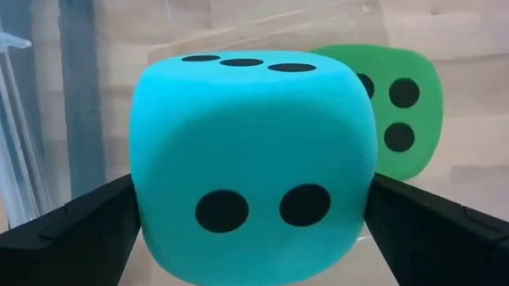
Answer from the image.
distance gripper fingertips→the teal foam die located at (246, 149), in cm? Just the number.
3.2
